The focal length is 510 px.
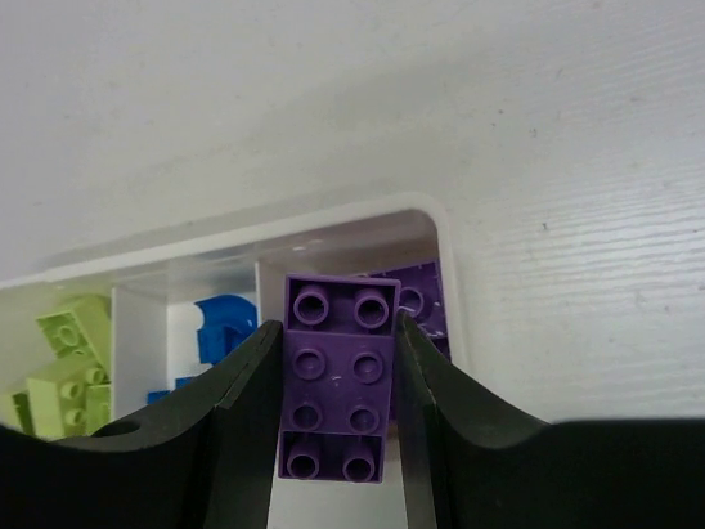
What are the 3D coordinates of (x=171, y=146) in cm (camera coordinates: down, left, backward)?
(-7.3, 11.2, -31.6)

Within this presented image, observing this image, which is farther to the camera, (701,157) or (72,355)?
(72,355)

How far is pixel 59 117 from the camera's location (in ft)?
1.193

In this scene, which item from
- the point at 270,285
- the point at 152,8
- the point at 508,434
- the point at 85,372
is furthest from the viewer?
the point at 152,8

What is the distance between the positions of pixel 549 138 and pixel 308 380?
159 mm

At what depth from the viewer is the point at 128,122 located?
33.4cm

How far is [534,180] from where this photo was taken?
227mm

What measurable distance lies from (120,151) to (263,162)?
11.3 centimetres

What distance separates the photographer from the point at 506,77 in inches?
9.42

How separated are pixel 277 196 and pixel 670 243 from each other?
188mm

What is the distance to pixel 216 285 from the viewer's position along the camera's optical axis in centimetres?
26.5

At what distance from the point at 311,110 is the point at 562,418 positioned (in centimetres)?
19.7

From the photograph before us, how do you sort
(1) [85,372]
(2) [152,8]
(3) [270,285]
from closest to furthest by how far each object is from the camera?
(3) [270,285]
(1) [85,372]
(2) [152,8]

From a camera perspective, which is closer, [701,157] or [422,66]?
[701,157]

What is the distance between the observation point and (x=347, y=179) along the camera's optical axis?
26.3 centimetres

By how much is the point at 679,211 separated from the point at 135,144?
306mm

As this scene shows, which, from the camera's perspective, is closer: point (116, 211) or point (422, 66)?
point (422, 66)

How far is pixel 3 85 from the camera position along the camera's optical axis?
397 millimetres

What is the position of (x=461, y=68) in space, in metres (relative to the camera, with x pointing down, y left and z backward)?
(-0.096, -0.054, -0.249)

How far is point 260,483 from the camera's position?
10.7 cm

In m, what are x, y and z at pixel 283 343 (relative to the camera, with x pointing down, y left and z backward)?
(0.021, 0.019, -0.139)

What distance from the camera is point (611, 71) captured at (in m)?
0.221
